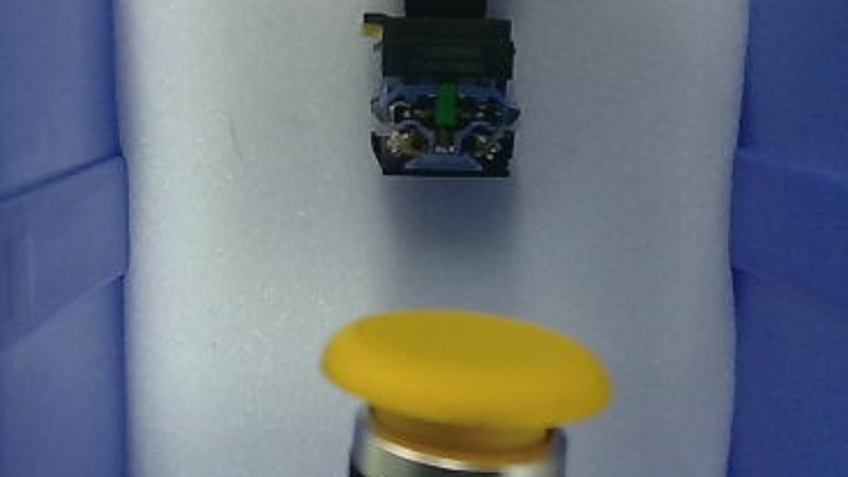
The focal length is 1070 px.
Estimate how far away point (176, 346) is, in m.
0.303
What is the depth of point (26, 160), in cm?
22.8
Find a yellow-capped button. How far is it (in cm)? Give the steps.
Pixel: (455, 381)
Opposite edges: (324, 368), (608, 399)
Span in pixels = sqrt((608 - 324)^2 + (399 - 368)^2) = 286 px
Physical span ≈ 3.9 cm
Depth = focal length * physical span / span in pixels = 1070 * 3.9 / 286 = 14.6 cm
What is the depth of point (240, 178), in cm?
29.8
